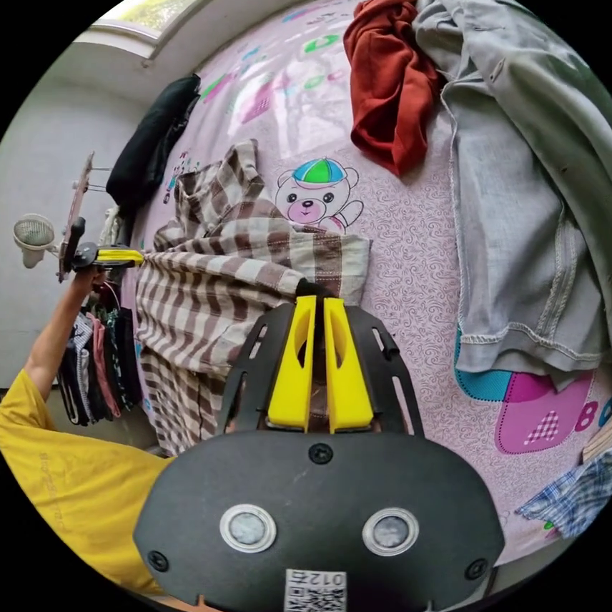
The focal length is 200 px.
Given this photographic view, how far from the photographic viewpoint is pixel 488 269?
0.297 ft

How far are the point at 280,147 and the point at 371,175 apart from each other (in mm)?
155

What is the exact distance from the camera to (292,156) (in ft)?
0.741

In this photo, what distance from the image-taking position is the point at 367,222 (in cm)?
18.1

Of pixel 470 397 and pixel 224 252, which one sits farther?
pixel 224 252

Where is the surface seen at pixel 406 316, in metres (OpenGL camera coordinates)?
(0.090, -0.010, -0.165)

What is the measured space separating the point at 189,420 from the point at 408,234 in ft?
1.572

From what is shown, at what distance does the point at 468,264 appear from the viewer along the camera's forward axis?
11.3 centimetres

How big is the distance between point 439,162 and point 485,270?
0.129 m

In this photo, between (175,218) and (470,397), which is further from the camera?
(175,218)

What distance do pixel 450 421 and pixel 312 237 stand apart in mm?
223

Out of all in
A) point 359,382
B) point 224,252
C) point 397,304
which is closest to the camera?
point 359,382

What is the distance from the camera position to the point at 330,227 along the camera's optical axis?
0.201 metres

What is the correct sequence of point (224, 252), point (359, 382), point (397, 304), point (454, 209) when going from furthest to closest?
1. point (224, 252)
2. point (397, 304)
3. point (454, 209)
4. point (359, 382)

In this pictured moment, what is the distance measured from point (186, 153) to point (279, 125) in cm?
38.1

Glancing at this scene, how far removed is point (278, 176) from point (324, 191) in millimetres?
81

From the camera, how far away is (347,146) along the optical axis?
0.614 ft

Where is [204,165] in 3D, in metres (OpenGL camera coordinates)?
(-0.229, 0.307, -0.343)

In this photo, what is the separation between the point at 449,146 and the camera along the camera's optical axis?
5.10 inches

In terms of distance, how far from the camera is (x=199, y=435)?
1.041 feet

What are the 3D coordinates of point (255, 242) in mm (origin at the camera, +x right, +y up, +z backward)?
(-57, 71, -213)

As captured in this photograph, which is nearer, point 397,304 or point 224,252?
point 397,304

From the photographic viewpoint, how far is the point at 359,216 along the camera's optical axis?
7.26 inches
